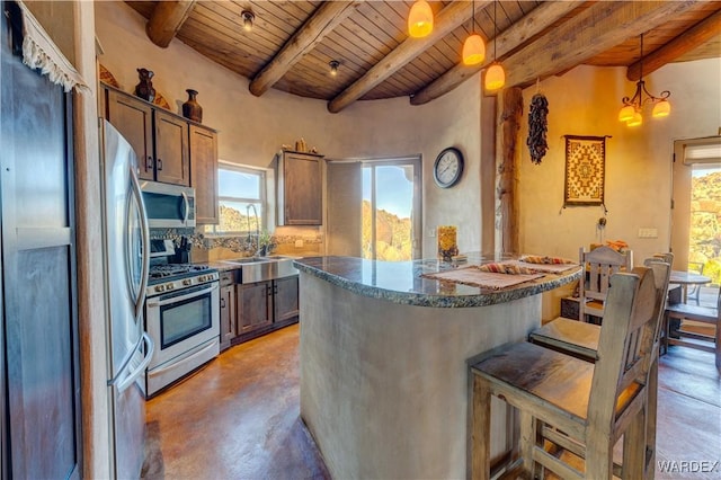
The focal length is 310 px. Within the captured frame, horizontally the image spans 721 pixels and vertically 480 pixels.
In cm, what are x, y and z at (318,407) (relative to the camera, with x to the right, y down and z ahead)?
(-25, 99, 183)

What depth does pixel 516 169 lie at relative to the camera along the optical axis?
11.9 feet

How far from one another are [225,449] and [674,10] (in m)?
4.29

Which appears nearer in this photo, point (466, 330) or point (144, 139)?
point (466, 330)

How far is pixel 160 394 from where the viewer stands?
2455mm

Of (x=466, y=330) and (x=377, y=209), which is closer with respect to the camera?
(x=466, y=330)

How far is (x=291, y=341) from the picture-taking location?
3.53 m

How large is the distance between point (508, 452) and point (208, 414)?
76.5 inches

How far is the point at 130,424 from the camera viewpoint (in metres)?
1.50

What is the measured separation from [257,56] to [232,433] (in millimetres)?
3694

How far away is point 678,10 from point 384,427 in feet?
11.3

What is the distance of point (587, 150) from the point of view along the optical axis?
3947mm

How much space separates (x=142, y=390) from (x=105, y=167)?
1301mm

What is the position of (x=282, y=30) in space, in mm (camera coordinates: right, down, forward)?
(-772, -2061, 3068)

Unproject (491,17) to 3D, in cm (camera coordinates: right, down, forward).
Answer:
(123, -208, 291)

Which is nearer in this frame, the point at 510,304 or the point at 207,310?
the point at 510,304

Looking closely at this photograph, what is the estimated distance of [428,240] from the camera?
461cm

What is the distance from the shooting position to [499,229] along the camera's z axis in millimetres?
3650

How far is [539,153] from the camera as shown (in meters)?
3.43

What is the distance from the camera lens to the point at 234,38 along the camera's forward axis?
3.20 m

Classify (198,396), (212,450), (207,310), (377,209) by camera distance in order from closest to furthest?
1. (212,450)
2. (198,396)
3. (207,310)
4. (377,209)

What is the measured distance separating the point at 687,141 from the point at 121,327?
5808 mm

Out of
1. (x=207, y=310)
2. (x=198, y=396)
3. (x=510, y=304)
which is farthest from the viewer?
(x=207, y=310)
